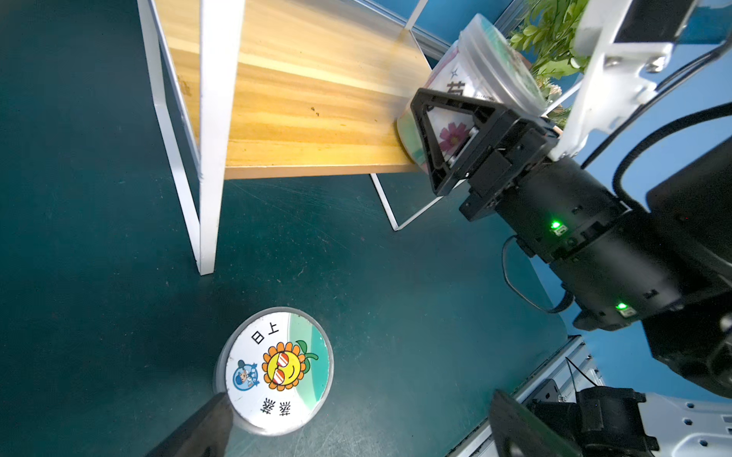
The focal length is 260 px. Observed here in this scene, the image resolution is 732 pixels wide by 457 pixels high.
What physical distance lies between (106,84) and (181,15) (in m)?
0.191

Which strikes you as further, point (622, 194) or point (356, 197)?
point (356, 197)

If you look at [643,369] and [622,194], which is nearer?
[622,194]

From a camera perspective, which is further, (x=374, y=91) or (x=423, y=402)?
(x=423, y=402)

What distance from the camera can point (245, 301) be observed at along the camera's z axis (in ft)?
0.846

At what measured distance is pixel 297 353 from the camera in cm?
18.7

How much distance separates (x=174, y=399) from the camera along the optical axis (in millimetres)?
200

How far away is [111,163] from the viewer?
9.72 inches

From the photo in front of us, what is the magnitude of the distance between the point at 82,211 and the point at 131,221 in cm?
3.4

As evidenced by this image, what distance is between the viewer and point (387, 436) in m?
0.276

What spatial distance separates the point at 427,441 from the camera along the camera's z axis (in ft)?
0.977

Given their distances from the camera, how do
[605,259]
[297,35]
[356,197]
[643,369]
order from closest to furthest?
[605,259] < [297,35] < [356,197] < [643,369]

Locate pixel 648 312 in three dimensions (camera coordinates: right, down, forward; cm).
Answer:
(15.8, 4.4, 14.5)

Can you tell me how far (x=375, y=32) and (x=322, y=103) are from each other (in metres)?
0.157

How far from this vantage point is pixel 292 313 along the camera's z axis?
0.196 m

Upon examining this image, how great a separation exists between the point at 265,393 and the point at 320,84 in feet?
0.709

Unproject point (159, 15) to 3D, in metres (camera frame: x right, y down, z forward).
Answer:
(-0.122, -0.118, 0.158)

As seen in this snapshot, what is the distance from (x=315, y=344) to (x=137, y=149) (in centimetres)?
26.0

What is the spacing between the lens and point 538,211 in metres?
0.173

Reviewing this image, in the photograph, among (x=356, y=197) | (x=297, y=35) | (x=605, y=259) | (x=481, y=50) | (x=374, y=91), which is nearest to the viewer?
(x=605, y=259)

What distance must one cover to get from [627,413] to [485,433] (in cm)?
16.7

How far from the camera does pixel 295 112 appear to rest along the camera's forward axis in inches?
7.23

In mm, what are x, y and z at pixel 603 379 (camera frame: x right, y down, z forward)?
(519, 309, 554)
